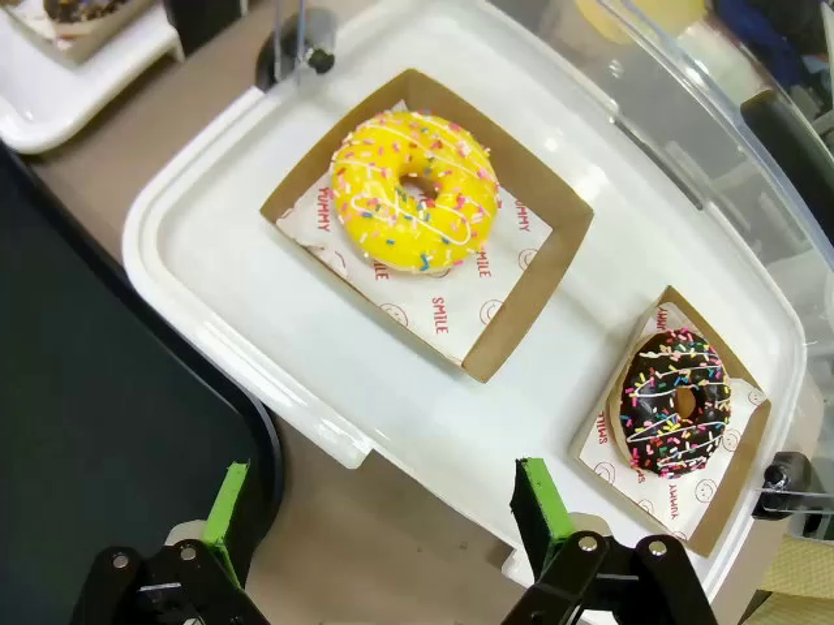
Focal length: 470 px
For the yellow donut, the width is 8.8 cm.
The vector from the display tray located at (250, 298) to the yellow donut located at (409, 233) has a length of 9.1 cm.
